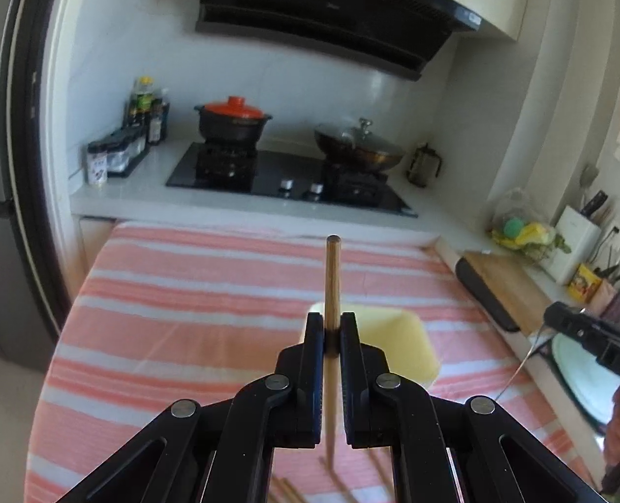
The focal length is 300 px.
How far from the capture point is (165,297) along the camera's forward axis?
482mm

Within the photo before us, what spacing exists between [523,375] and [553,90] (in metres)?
0.960

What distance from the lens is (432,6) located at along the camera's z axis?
0.644 metres

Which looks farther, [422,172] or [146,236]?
[422,172]

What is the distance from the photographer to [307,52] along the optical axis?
985 mm

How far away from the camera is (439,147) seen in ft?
3.854

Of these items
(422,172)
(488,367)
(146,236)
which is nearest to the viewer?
(488,367)

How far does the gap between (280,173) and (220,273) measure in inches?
18.66

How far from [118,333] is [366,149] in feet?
2.521

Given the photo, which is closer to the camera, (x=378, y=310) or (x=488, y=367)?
(x=378, y=310)

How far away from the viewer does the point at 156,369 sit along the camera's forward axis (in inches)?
14.38

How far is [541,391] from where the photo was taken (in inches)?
17.40

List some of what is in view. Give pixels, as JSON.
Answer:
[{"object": "single wooden chopstick", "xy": [332, 293]}]

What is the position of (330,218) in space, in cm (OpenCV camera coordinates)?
(5.2, -8.3, 76.3)

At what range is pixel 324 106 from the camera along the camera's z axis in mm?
1123

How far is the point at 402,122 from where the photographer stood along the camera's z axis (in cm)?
120.5

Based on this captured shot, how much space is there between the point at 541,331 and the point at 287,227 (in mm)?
651

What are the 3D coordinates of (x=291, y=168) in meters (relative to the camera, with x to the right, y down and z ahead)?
(-0.066, -0.279, 1.004)
